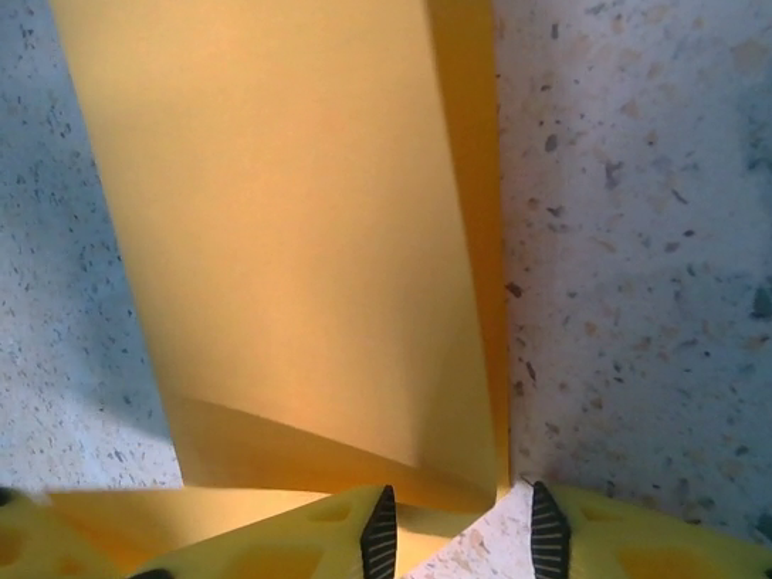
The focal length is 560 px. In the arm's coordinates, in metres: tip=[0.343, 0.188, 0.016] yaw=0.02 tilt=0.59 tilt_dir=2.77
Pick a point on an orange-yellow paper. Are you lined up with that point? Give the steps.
Orange-yellow paper: pixel (288, 112)
Spot straight below the gripper: (483, 494)
Offset right in the image: about -0.038 m
Offset up in the image: about 0.066 m
Image right, in the arm's axes = (cos(yaw), sin(yaw)) = (cos(0.02), sin(0.02)) = (1.000, 0.020)
Image up, in the arm's axes = (-sin(yaw), cos(yaw)) = (-0.020, 1.000)
Move = offset right * image right + offset up * image up = -0.038 * (1.000, 0.020) + 0.066 * (-0.020, 1.000) = (-0.039, 0.065) m
New position = tip + move = (0.343, 0.188) + (-0.039, 0.065) = (0.304, 0.253) m
Distance to move = sqrt((-0.039)^2 + 0.065^2) = 0.076 m
Lined up (within 0.02 m)? 0.076 >= 0.02, so no
